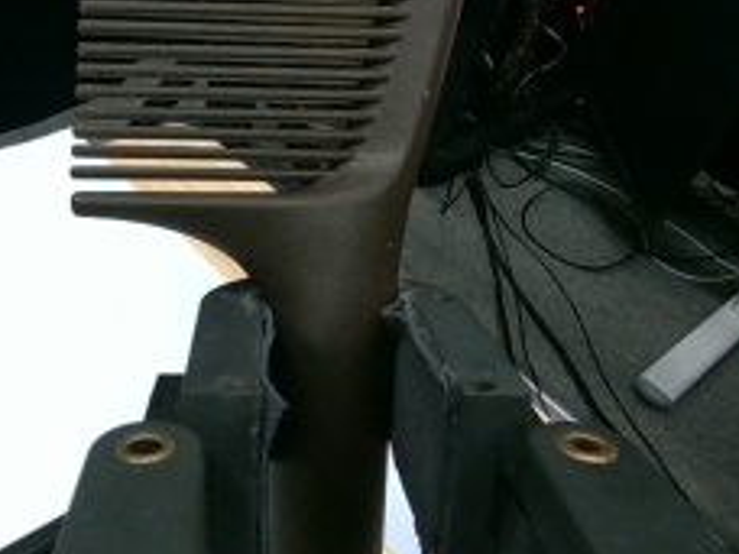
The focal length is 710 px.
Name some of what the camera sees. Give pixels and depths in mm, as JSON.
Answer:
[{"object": "dark brown comb", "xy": [345, 312], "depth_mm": 96}]

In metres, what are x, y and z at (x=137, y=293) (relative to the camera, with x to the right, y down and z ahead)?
(-0.123, 0.008, 0.362)

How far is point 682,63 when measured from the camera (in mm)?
1461

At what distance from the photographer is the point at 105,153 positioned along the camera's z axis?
0.091 m

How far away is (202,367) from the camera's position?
0.257 feet

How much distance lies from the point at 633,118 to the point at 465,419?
164.1 cm

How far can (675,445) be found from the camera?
50.25 inches

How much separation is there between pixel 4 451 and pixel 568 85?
174.7 cm

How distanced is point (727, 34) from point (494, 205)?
0.542 metres

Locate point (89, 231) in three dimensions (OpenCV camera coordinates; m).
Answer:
(-0.160, -0.026, 0.386)

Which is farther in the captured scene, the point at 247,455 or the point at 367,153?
the point at 367,153

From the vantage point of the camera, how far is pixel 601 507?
0.064m

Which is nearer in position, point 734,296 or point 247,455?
point 247,455

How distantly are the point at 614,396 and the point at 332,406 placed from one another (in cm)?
131.9

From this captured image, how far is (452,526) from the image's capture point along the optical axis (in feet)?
0.260

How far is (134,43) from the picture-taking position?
9.0 centimetres

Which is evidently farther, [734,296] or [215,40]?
[734,296]

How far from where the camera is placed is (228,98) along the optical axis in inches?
3.64
